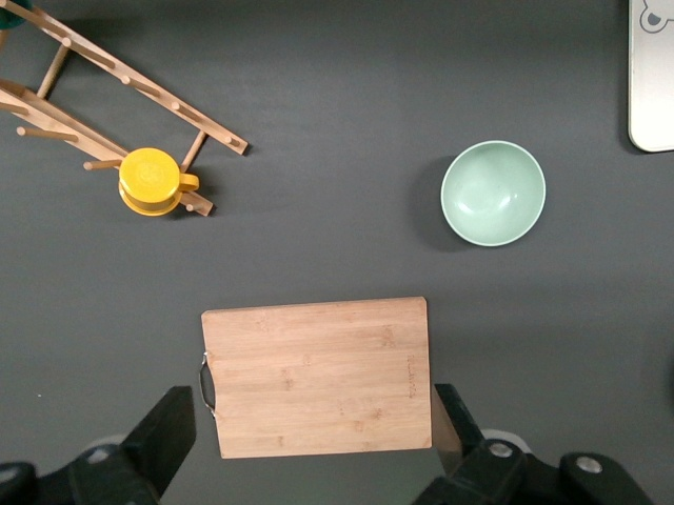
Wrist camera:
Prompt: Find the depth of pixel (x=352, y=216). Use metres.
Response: around 0.587 metres

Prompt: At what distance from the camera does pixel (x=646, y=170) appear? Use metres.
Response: around 0.569 metres

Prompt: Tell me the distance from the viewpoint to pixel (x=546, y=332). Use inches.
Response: around 24.0 inches

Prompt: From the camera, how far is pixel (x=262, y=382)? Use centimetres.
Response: around 61.7 centimetres

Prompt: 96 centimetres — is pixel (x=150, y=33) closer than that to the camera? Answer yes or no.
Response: yes

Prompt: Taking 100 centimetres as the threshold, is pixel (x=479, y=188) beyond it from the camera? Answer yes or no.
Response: no

